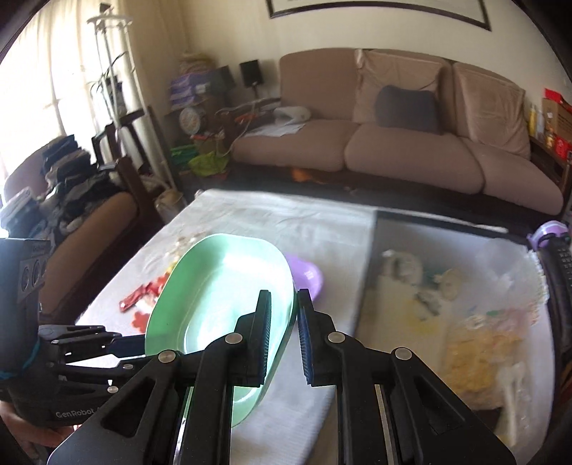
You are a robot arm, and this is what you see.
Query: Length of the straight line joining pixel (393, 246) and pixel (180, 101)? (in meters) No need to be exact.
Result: 1.95 m
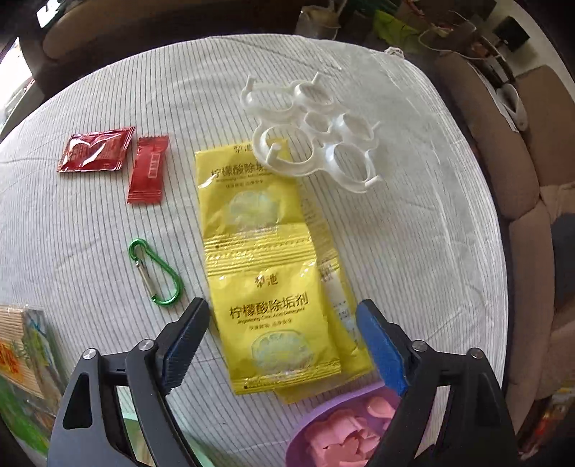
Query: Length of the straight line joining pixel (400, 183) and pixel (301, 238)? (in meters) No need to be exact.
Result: 0.11 m
